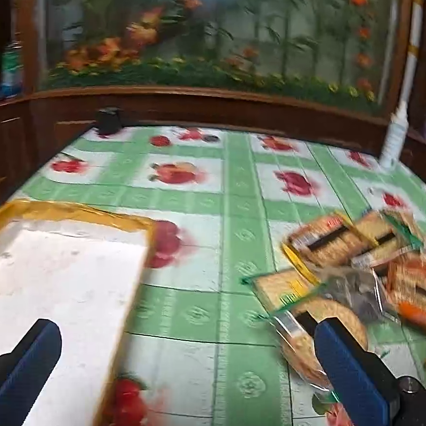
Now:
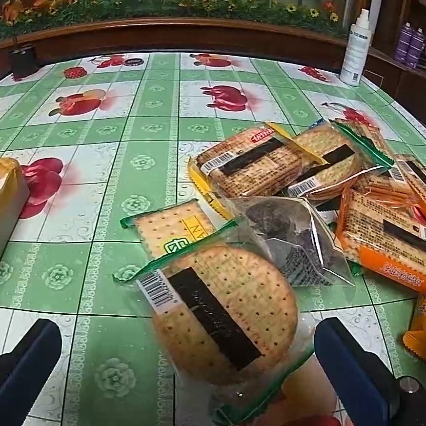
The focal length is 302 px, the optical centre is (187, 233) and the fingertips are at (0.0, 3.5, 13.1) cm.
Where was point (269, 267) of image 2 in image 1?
[349, 312]
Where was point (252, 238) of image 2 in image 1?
[338, 294]
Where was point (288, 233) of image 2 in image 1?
[362, 291]
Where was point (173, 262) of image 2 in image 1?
[295, 307]
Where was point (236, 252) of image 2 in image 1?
[330, 303]
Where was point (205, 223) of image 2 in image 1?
[303, 283]
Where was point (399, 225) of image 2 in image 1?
[425, 288]
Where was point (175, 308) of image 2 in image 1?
[301, 334]
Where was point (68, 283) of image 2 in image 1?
[206, 321]
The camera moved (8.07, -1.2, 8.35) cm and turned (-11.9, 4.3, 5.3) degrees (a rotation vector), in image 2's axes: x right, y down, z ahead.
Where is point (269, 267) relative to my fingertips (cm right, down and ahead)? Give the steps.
Match in image 1: (349, 312)
Lens distortion: too large to triangulate
Depth by eye ≈ 16.1 cm
Right of the camera ≈ 4.5 cm
Down from the camera ≈ 1.9 cm
Offset = (right, down, depth) − fingertips = (4.5, 1.9, 16.1) − (0.0, 3.5, 13.1) = (4.5, -1.6, 3.0) cm
Between the fingers? no
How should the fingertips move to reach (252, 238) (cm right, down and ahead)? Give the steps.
Match in image 1: (338, 294)
Lens distortion: too large to triangulate
Depth by eye ≈ 17.0 cm
Right of the camera = (x − centre x) × depth ÷ focal length = (252 − 187) × 17.0 ÷ 302 = 3.7 cm
Down from the camera = (y − centre y) × depth ÷ focal length = (238 − 233) × 17.0 ÷ 302 = 0.3 cm
Offset = (right, down, depth) − fingertips = (3.7, 0.3, 17.0) − (0.0, 3.5, 13.1) = (3.7, -3.2, 3.9) cm
Between the fingers? no
